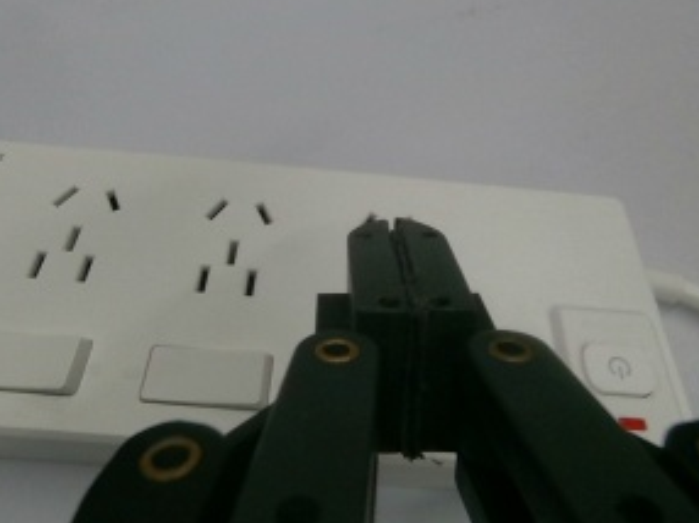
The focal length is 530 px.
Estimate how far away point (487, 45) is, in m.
0.25
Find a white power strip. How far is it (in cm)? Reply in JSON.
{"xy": [79, 304], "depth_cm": 13.3}
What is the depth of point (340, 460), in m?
0.05
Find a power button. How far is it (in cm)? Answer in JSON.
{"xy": [619, 372], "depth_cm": 13.2}
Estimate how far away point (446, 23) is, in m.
0.26
